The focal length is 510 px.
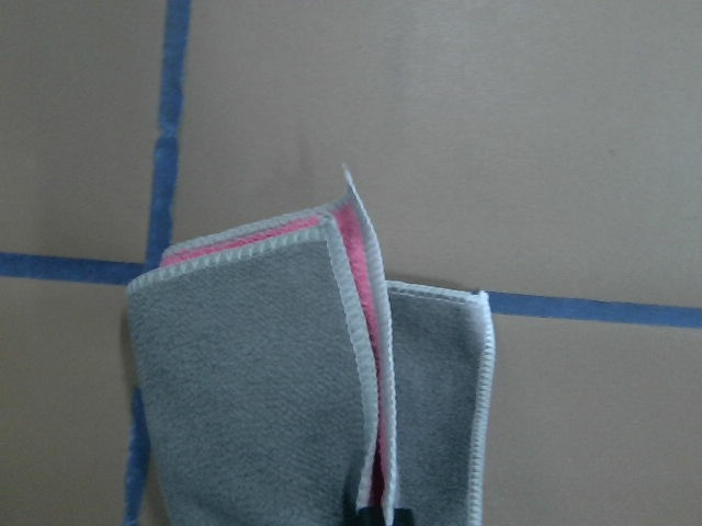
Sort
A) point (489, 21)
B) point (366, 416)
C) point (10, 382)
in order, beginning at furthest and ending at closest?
point (489, 21) → point (10, 382) → point (366, 416)

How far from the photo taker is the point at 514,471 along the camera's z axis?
242 mm

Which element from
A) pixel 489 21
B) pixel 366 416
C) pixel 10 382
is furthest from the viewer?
pixel 489 21

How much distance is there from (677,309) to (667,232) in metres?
0.038

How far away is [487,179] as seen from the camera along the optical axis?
9.40 inches

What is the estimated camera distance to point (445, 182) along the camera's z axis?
23.6 cm

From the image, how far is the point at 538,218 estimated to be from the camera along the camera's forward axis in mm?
241

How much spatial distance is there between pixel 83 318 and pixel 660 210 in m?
0.270

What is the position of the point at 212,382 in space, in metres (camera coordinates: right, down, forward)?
(-0.054, 0.045, 0.198)

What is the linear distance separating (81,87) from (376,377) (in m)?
0.174

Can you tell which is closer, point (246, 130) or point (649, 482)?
point (246, 130)

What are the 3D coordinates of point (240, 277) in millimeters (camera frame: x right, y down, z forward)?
(-44, 5, 201)

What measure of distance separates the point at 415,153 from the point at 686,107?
13.8cm

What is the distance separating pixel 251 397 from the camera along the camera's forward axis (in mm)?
194

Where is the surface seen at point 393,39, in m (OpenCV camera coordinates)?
(0.019, -0.103, 0.233)

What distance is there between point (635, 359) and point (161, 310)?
0.722 feet

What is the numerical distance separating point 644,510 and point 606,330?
0.302 ft

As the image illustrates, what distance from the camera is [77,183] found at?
0.217 metres

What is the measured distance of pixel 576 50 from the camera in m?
0.243

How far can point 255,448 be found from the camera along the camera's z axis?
0.192m

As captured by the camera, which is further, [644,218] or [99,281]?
[644,218]

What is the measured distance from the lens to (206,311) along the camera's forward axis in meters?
0.201
